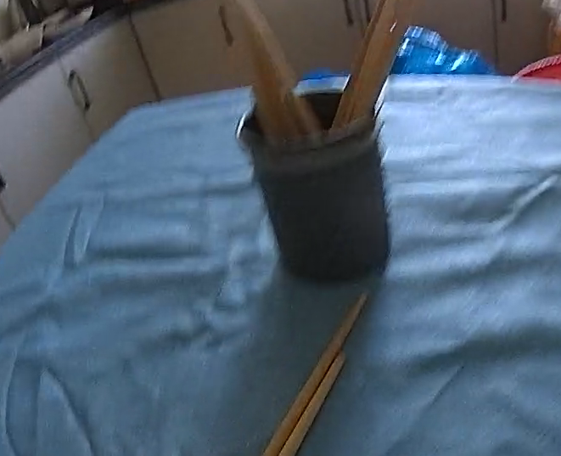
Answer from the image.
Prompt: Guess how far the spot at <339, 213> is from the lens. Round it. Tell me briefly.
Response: The depth of the spot at <339, 213> is 29 cm.

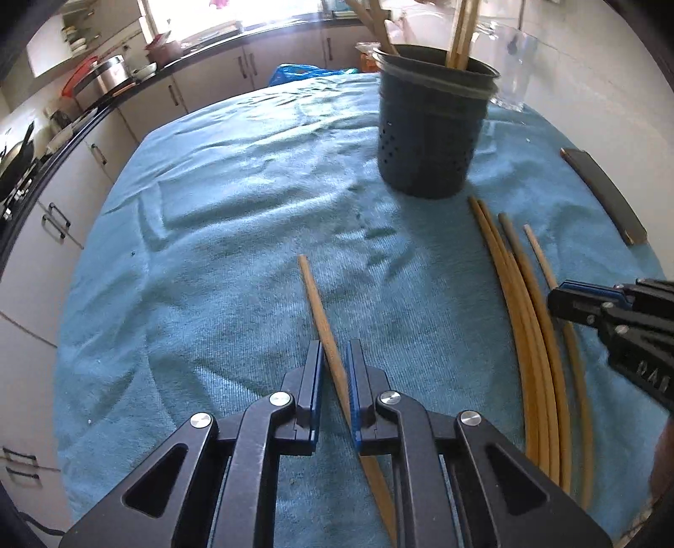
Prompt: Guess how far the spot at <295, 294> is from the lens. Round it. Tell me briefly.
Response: The depth of the spot at <295, 294> is 15 cm.

